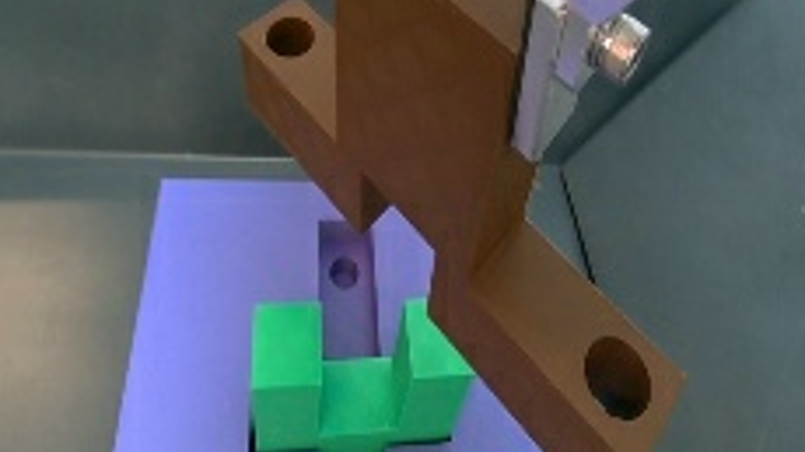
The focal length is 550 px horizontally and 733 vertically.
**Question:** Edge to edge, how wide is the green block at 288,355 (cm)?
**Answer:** The green block at 288,355: about 2.8 cm.

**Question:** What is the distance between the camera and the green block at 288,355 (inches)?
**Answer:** I'd estimate 9.4 in.

